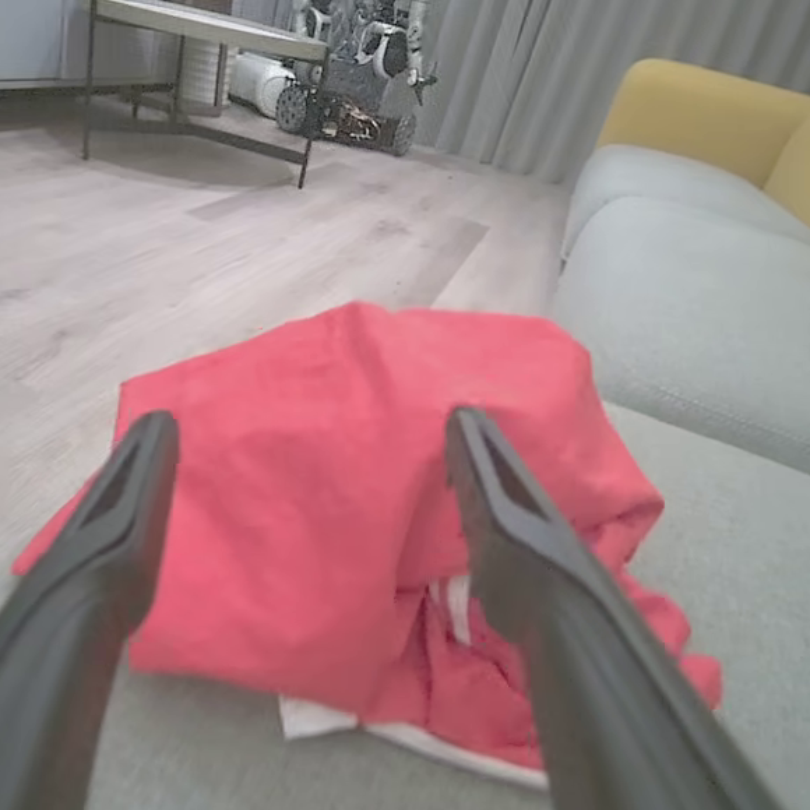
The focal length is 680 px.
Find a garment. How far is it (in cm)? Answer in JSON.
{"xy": [316, 548], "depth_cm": 22.5}
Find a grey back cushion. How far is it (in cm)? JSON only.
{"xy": [750, 342], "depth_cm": 71.7}
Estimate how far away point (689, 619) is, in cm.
30.1
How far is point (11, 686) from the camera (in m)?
0.062
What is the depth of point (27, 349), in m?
1.102
